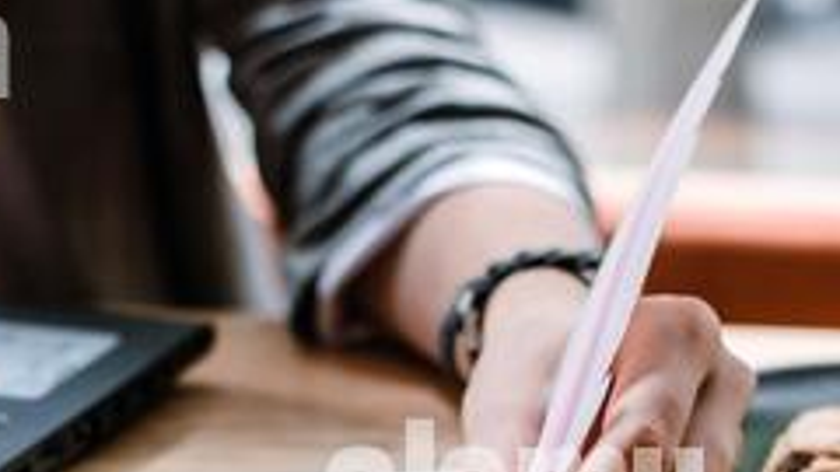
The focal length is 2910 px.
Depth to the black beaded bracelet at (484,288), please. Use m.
Around 0.846m.
